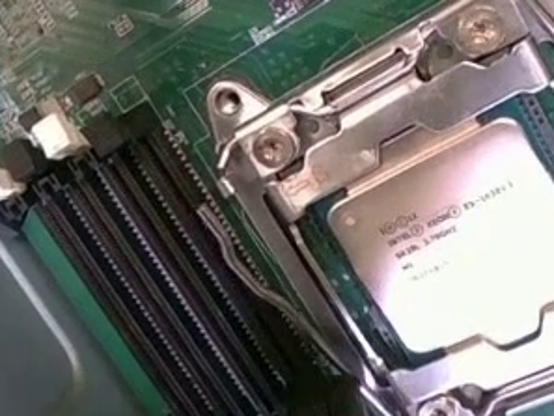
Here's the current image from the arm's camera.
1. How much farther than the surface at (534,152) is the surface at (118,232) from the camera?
2.8 cm
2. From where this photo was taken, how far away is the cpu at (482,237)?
14.7 cm
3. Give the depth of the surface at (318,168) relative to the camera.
14.9 cm
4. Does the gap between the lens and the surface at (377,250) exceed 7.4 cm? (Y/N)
Y
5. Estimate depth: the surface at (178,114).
16.0 cm
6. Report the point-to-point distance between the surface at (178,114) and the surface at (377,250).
5.2 cm
